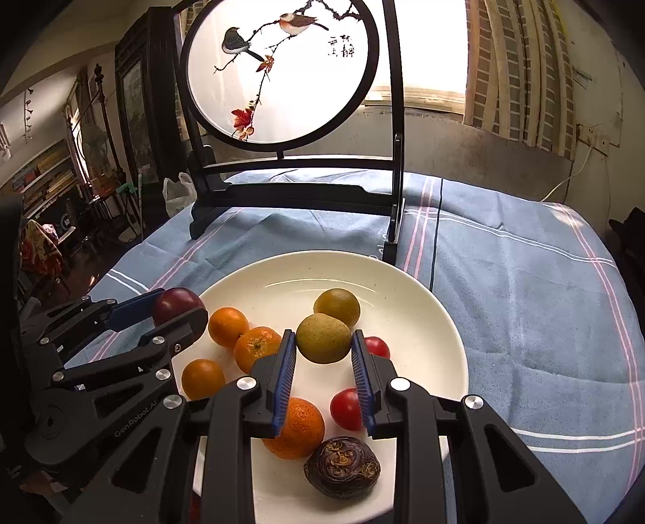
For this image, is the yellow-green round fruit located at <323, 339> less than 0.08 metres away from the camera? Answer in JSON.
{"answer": false}
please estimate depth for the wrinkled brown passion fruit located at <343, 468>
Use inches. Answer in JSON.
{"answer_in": 4.4}
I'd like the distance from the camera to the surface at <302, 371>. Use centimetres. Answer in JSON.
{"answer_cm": 19.5}
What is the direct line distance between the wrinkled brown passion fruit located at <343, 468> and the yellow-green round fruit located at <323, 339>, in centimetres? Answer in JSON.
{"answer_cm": 8.4}
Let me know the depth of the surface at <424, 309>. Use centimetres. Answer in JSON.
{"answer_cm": 20.3}
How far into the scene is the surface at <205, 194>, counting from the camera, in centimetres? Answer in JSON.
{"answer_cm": 40.8}
